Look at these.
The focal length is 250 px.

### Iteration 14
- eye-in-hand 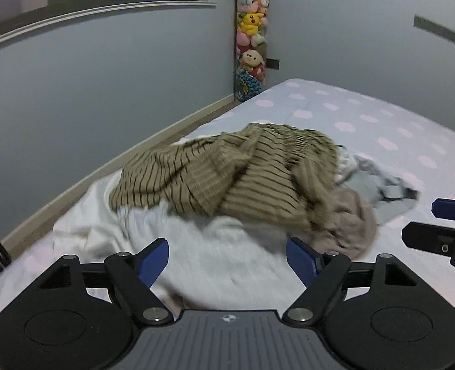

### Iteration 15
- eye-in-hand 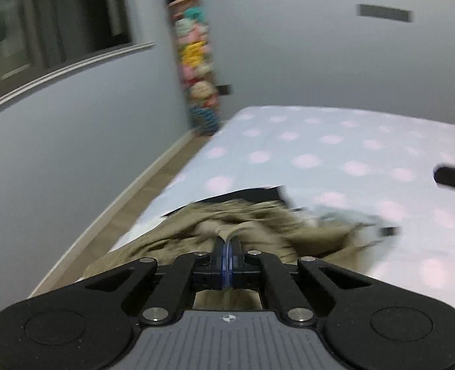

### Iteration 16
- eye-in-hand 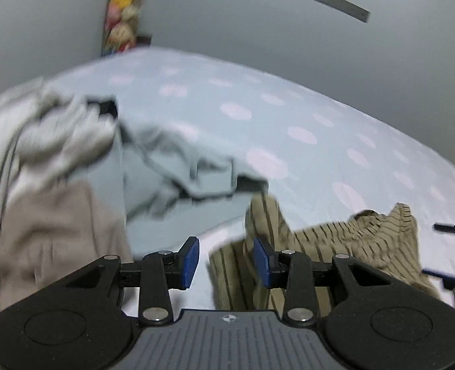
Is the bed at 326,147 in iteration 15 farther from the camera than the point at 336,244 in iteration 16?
yes
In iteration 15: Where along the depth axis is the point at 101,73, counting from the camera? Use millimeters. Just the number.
1181
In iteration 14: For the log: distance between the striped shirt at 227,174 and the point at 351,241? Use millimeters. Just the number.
232
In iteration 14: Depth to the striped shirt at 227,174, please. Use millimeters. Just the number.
332
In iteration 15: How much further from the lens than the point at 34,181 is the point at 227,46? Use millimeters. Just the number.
841
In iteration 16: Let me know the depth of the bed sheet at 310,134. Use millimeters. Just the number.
523
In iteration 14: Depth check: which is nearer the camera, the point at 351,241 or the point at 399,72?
point at 351,241
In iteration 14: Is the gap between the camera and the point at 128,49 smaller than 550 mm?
no
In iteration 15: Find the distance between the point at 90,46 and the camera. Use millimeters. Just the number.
1201
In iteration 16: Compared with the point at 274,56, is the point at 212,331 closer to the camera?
yes
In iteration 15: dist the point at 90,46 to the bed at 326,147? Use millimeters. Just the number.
1512
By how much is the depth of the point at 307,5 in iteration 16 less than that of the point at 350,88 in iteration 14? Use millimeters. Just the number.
432
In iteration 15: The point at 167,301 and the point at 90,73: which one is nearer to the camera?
point at 167,301
